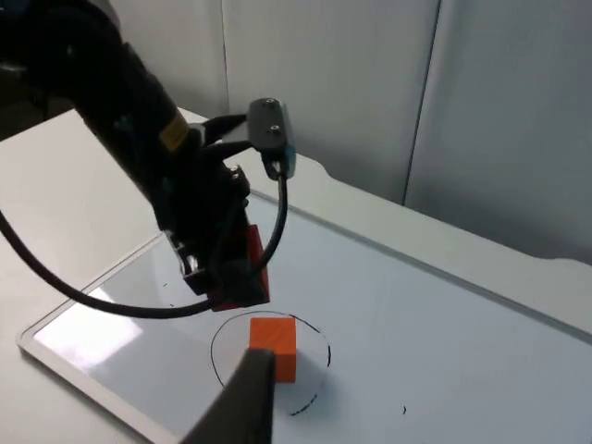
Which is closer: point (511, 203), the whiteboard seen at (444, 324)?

The whiteboard seen at (444, 324)

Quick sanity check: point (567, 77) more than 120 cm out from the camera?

No

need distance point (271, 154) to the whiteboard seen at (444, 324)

Roughly 37.7 cm

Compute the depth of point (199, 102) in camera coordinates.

Roughly 112.1 cm

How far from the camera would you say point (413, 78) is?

Roughly 80.5 cm

